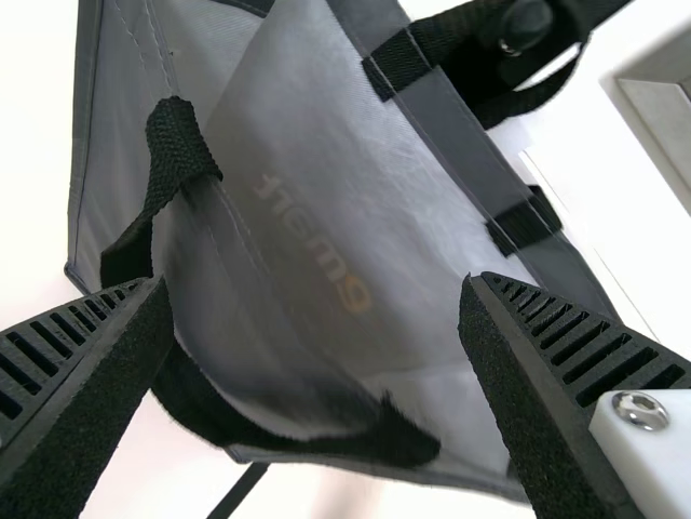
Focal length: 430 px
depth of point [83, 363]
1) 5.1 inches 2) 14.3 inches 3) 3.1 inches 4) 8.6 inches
3)
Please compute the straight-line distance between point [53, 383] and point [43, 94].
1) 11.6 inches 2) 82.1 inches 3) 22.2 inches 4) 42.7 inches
3)
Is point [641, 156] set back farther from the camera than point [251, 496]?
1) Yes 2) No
2)
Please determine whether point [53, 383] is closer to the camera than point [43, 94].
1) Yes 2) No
1)
